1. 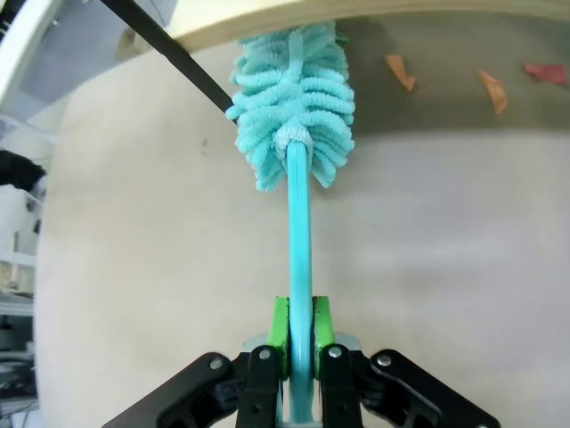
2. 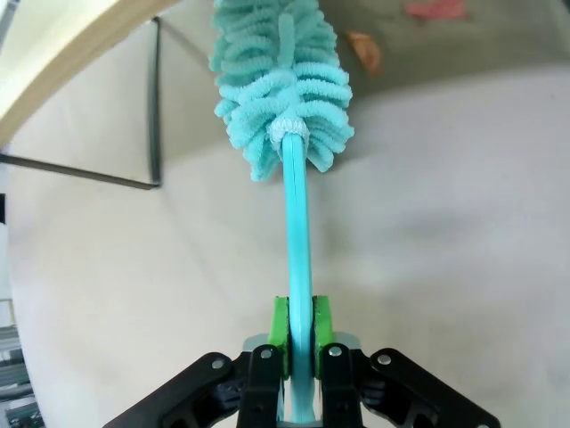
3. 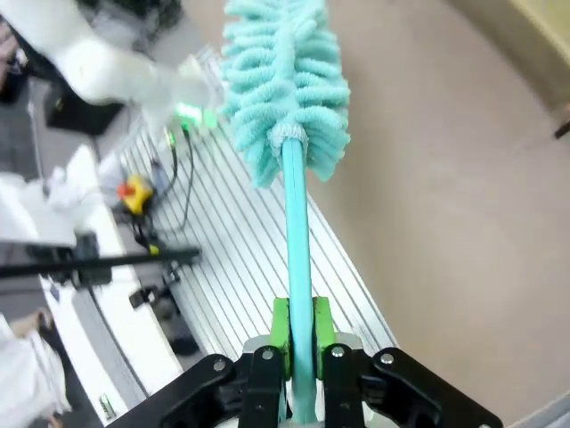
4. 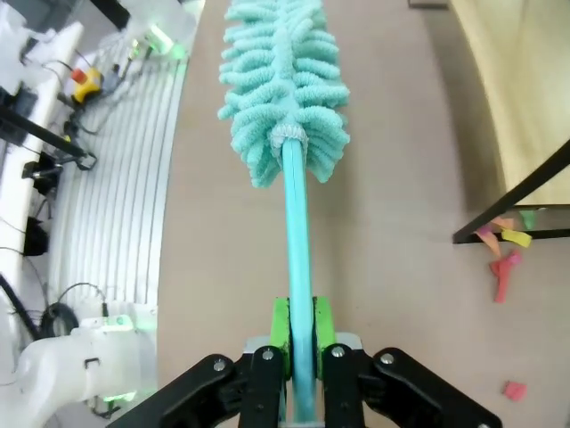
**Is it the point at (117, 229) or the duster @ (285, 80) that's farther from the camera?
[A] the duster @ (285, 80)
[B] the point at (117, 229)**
B

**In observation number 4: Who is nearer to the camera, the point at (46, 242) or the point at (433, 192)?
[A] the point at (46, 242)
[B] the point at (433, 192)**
B

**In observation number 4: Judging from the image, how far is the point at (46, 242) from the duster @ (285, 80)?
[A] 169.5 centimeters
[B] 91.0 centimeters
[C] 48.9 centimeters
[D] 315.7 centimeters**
B

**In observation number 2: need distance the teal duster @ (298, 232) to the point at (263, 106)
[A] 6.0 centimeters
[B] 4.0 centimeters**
A

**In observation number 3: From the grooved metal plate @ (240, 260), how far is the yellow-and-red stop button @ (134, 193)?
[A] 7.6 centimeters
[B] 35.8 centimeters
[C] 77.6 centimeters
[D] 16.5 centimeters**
B

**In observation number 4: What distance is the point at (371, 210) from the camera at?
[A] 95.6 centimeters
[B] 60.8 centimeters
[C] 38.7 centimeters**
C

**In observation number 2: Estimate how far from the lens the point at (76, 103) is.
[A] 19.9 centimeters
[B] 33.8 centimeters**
B

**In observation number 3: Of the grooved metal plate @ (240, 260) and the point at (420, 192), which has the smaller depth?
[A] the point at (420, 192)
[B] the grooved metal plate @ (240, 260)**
A

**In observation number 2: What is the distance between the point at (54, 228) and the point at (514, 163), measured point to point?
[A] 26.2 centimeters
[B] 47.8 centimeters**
B

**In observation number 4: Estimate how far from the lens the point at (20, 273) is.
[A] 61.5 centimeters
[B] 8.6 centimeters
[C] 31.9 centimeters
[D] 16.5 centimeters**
A

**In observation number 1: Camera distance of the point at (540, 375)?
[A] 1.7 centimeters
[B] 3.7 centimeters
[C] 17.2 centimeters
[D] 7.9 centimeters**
C

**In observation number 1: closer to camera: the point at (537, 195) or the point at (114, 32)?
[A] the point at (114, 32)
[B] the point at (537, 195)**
B

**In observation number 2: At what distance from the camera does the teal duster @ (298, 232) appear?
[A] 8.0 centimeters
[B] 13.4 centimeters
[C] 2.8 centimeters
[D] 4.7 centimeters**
B

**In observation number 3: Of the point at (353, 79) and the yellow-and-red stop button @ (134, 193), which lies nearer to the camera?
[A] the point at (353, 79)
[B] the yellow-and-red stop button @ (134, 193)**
A

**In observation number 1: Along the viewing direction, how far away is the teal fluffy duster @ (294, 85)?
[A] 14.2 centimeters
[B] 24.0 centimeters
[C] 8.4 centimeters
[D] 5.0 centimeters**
A

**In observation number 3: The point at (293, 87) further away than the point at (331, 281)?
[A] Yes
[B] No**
B

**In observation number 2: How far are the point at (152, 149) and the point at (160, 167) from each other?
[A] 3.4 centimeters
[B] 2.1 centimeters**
B

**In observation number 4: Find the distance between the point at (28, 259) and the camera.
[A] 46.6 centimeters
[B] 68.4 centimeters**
B

